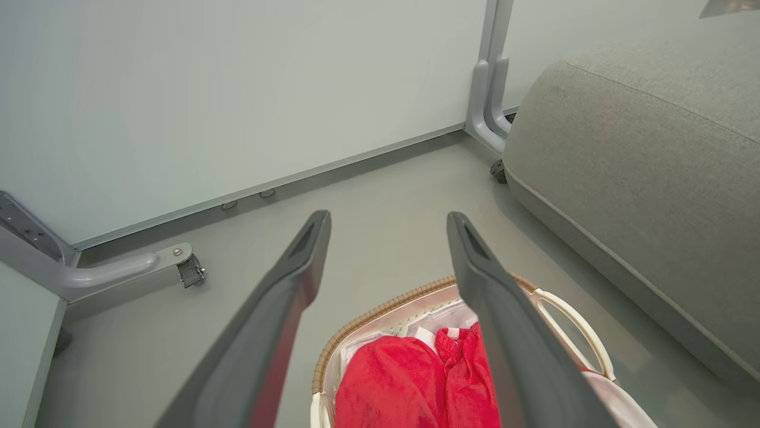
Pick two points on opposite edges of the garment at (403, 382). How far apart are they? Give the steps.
Physical span ~ 11.7 cm
Edge pixels: (341, 382), (445, 382)
Span in pixels = 445 - 341 = 104 px
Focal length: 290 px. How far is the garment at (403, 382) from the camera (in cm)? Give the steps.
Distance = focal length * physical span / span in pixels = 290 * 11.7 / 104 = 32.6 cm
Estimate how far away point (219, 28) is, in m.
0.460
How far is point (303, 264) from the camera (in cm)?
8.8
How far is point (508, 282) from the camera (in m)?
0.082
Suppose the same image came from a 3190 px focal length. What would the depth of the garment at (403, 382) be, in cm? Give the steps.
Distance = focal length * physical span / span in pixels = 3190 * 11.7 / 104 = 358.9 cm
